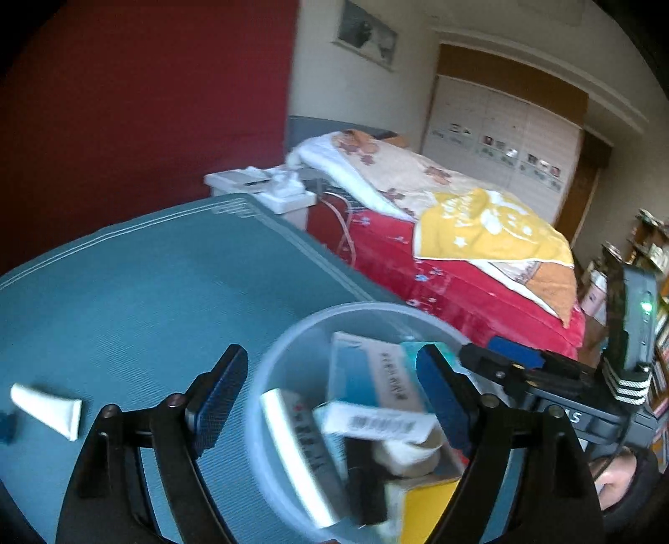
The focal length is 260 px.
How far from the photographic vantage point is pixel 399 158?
1370mm

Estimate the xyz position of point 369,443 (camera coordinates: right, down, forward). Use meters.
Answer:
(0.025, 0.102, 0.137)

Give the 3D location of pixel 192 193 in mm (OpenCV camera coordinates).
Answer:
(-654, -417, 1057)

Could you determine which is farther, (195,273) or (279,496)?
(195,273)

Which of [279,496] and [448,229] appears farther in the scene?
[448,229]

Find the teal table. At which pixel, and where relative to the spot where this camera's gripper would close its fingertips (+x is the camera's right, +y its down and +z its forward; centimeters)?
(146,293), offset (-21.0, -2.0, 11.2)

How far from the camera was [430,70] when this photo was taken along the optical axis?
2.539 metres

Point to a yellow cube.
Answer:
(427, 502)

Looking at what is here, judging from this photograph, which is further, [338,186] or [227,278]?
[338,186]

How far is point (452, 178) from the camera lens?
141.7 cm

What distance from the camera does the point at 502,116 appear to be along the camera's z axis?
2.438 meters

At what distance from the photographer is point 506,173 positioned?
2.788 meters

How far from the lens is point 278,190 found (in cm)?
82.1

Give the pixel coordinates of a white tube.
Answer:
[48,410]

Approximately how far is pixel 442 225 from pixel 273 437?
1195 mm

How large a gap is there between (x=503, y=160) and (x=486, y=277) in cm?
299.4

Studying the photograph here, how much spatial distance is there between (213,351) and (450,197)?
1350mm

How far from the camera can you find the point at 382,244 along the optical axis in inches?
50.09

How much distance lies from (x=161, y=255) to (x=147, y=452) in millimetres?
259

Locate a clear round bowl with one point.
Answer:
[268, 377]

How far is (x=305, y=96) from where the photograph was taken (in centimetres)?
152.6
